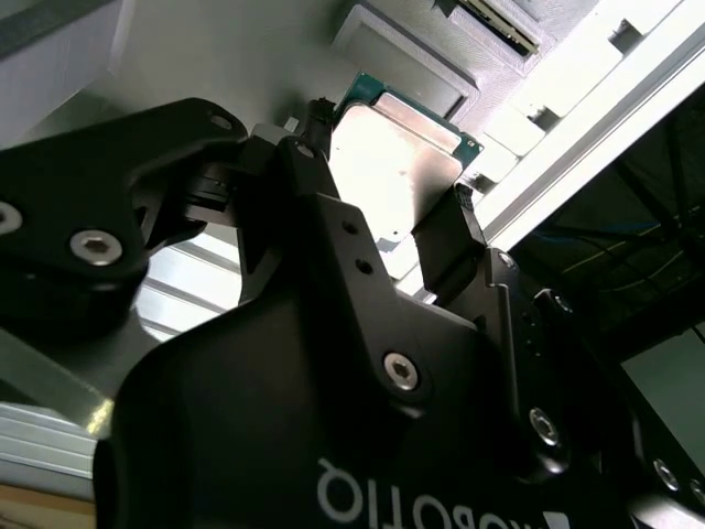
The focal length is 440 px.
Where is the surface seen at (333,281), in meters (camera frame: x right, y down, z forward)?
(-0.003, 0.003, 0.078)

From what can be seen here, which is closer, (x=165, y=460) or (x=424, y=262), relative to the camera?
(x=165, y=460)

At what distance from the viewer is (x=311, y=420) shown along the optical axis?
64 mm

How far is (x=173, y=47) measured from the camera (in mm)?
165

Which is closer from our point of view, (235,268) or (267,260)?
(267,260)

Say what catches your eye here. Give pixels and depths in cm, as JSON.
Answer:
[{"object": "cpu", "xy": [402, 165], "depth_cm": 15.0}]

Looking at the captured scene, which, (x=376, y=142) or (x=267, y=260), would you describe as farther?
(x=376, y=142)

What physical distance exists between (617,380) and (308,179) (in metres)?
0.087

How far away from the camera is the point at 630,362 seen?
1144mm

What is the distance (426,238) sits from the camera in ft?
0.530

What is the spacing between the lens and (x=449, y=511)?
64 millimetres

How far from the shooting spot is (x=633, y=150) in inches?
40.86

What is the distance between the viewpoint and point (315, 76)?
17.3 cm

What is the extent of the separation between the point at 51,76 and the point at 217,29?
0.060m

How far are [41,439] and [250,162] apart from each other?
1.439 ft

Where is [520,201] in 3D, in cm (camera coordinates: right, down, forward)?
(8.6, -3.1, 22.0)

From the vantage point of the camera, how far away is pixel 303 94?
0.584 feet

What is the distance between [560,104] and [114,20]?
0.588 ft
